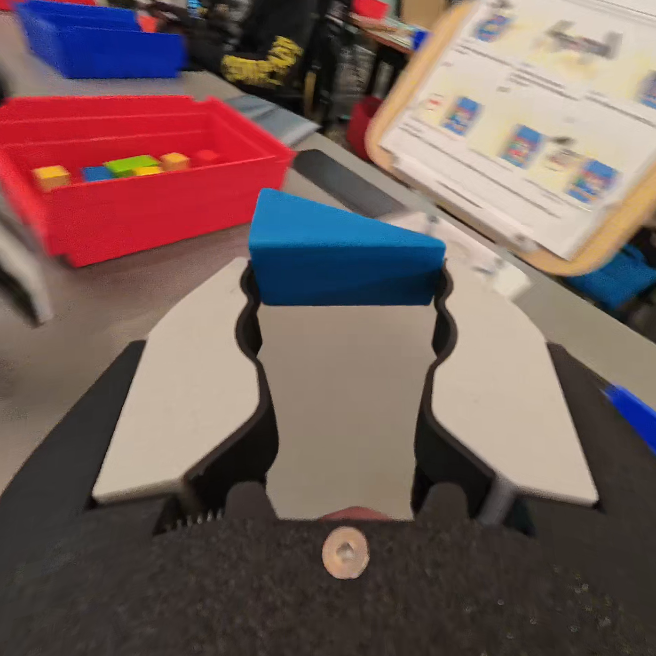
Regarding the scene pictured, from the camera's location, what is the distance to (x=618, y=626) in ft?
0.15

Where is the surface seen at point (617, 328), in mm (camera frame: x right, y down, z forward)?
(437, -1, 546)

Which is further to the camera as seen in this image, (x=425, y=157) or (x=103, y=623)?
(x=425, y=157)

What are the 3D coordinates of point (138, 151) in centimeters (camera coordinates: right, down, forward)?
(-27.7, -26.4, 55.2)

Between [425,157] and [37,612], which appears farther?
[425,157]

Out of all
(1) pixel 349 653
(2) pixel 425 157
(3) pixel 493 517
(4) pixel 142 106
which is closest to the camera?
(1) pixel 349 653

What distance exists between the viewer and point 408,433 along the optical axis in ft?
1.20

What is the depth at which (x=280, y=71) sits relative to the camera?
1134 mm

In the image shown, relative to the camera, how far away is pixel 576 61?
1.229ft

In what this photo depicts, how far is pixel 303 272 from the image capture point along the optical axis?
0.379ft

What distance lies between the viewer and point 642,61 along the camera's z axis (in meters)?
0.34

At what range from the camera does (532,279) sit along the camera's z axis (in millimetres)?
593

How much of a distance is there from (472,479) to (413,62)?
22.37 inches

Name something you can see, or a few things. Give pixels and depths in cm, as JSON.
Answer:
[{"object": "grey table", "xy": [45, 351], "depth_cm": 35.0}, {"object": "blue wedge block", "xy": [338, 264], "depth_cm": 11.3}, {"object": "red bin", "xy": [133, 215], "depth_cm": 40.6}, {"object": "blue bin", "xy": [94, 49], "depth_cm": 77.5}, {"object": "instruction board", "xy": [583, 83], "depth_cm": 37.2}]

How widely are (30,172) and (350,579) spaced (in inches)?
24.44

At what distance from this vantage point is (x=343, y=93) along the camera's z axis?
3386 mm

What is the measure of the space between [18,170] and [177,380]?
56.7 centimetres

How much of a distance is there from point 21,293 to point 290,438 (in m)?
0.22
